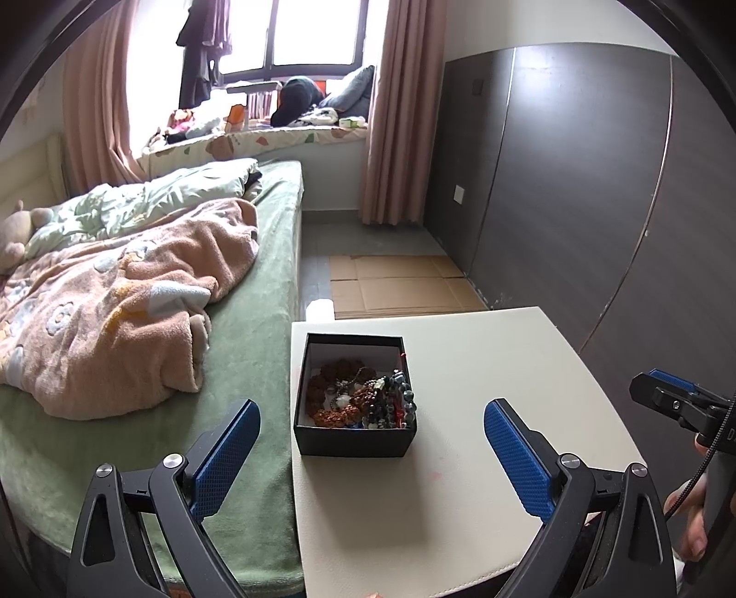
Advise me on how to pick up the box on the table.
Grip it gently by its opposite outer sides and keep it level, since it is open and the beaded items inside could spill out.
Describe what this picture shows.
A bedroom seen from behind black gripper jaws with blue pads, with an open black box of beaded items on a pale table, a bed with green bedding and a pink blanket to the left, and a bright window with a cluttered sill at the back.
How far does the camera sit from the white table at (483,359)? Measure in cm.
around 36.3 cm
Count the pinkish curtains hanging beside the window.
There are two pinkish curtains, one on each side of the window.
